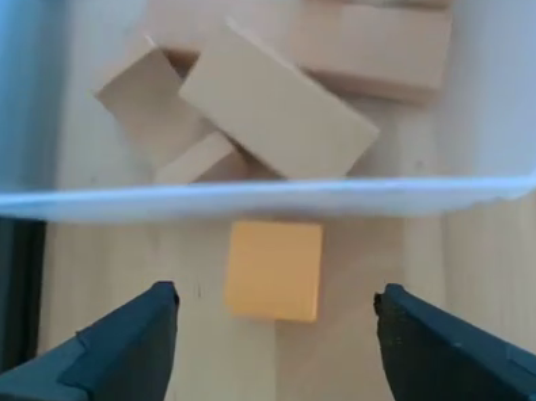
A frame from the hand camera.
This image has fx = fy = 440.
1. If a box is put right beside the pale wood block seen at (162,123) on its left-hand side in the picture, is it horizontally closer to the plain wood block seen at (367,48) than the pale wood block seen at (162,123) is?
no
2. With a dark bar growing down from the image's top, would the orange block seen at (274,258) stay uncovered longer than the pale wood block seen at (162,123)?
yes
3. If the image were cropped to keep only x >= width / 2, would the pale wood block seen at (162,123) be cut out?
yes
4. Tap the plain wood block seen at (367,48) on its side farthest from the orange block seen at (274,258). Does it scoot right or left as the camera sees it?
left
